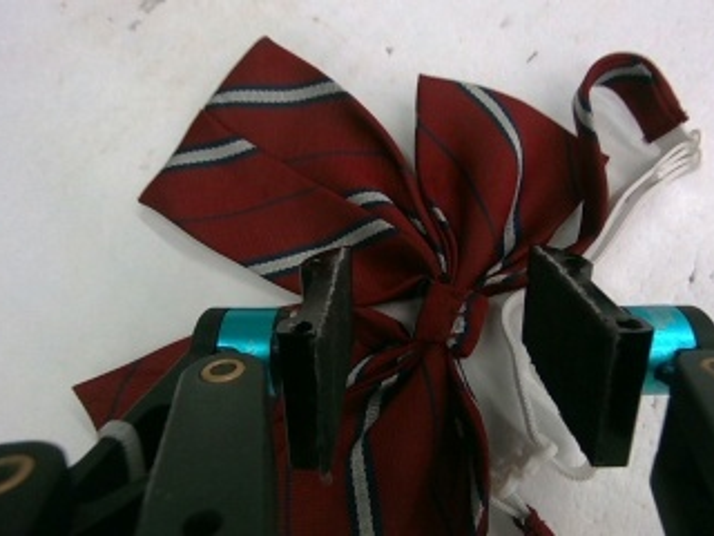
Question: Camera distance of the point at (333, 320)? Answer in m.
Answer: 0.08 m.

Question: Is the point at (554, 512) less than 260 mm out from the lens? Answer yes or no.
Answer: Yes.

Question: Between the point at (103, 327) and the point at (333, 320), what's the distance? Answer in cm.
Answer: 9 cm.

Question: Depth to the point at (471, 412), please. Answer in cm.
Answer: 11 cm.

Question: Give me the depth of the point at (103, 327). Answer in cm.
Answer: 14 cm.

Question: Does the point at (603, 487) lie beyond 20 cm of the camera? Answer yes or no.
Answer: No.

